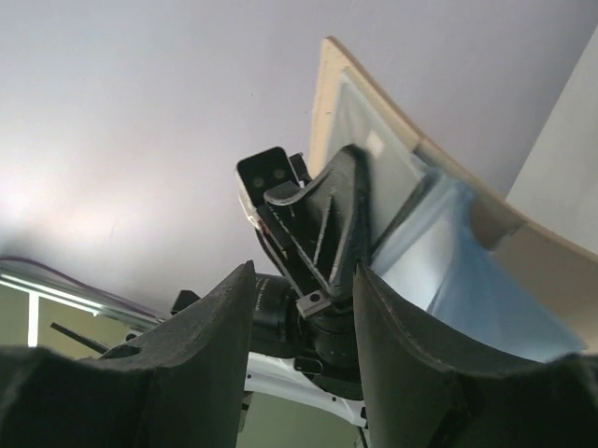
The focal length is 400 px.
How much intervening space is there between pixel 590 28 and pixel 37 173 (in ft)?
3.254

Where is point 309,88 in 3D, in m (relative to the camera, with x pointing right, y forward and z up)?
(0.018, 0.669, 0.226)

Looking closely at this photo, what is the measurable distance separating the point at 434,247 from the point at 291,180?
179 millimetres

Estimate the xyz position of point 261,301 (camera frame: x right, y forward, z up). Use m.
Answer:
(-0.029, 0.316, -0.061)

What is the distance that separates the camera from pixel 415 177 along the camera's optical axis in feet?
0.481

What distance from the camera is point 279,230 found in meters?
0.263

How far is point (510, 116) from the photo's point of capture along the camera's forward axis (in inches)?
25.29

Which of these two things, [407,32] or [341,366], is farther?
[407,32]

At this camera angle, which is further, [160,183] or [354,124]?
[160,183]

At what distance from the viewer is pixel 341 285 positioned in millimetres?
212

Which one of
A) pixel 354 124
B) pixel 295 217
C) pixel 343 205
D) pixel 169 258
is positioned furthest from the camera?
pixel 169 258

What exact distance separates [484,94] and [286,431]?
91.7 cm

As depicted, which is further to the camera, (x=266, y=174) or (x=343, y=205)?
(x=266, y=174)

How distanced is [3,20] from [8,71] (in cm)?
8.4

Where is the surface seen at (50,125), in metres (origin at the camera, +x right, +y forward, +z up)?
(-0.465, 0.760, 0.185)

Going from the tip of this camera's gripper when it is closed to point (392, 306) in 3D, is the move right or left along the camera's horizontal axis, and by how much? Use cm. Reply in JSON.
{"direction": "right", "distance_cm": 2.1}

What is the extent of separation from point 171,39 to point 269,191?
1.697ft

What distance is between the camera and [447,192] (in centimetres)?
14.2

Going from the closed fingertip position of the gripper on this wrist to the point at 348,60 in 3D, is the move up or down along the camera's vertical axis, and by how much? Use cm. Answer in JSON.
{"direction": "up", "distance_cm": 7.9}

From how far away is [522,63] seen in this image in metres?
0.610

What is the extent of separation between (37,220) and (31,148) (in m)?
0.154

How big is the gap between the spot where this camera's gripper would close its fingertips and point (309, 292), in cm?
9.7

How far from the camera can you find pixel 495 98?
635 millimetres

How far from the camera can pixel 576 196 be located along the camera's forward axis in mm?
463

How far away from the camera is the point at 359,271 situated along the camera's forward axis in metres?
0.133

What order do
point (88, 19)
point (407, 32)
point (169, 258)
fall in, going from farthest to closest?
point (169, 258), point (88, 19), point (407, 32)

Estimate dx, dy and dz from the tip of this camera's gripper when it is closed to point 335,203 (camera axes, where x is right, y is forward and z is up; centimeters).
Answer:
(1.7, 5.5, 2.8)
